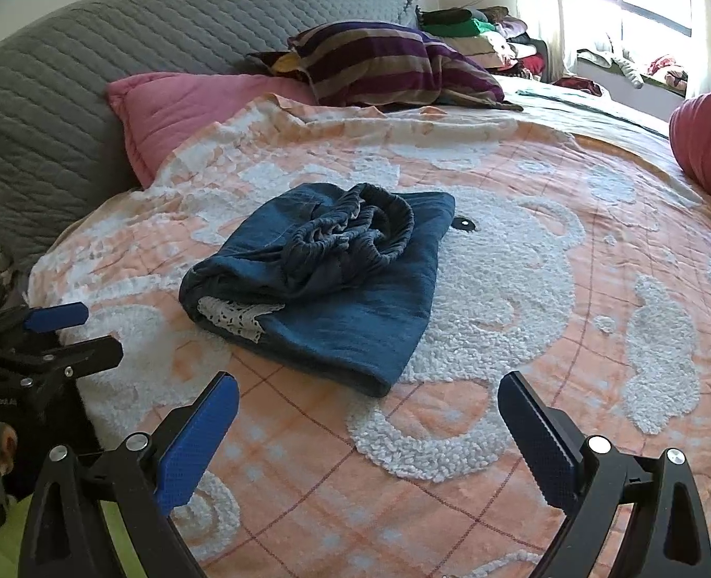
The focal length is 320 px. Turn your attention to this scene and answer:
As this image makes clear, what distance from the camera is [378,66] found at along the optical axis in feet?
2.039

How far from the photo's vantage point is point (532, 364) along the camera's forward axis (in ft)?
0.621

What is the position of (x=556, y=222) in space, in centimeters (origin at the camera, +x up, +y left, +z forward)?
(7.7, -23.2, 31.4)

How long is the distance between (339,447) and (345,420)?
0.71 inches

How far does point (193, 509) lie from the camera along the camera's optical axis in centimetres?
13.9

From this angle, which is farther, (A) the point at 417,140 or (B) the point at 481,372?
(A) the point at 417,140

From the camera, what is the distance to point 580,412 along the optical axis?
0.509 feet

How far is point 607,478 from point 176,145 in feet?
2.294

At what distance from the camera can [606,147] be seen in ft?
1.520

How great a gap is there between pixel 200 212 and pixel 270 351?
1.035ft

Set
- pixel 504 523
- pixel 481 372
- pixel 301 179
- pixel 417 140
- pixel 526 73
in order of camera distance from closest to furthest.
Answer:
pixel 504 523 < pixel 481 372 < pixel 301 179 < pixel 417 140 < pixel 526 73

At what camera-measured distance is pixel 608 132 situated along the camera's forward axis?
1.947 ft

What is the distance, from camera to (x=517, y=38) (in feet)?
4.890

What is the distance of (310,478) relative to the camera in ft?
0.493

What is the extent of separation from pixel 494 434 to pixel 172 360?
23.7 centimetres

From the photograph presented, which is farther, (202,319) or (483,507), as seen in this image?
(202,319)

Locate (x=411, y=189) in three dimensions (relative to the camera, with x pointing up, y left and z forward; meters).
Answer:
(0.129, -0.072, 0.398)

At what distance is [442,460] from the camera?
0.148m

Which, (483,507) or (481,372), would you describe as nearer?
(483,507)

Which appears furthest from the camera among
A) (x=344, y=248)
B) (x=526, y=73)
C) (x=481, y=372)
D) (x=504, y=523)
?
(x=526, y=73)

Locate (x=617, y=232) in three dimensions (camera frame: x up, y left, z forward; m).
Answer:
(0.069, -0.316, 0.288)

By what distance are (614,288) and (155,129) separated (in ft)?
2.622

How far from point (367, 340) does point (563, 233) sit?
0.264 m
